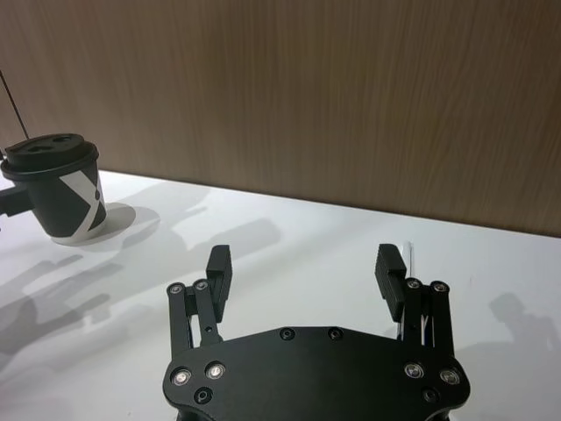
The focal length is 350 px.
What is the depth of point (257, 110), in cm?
41.7
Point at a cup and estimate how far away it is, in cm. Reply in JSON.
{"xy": [51, 168], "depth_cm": 33.9}
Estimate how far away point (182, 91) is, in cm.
43.8
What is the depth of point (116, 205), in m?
0.467
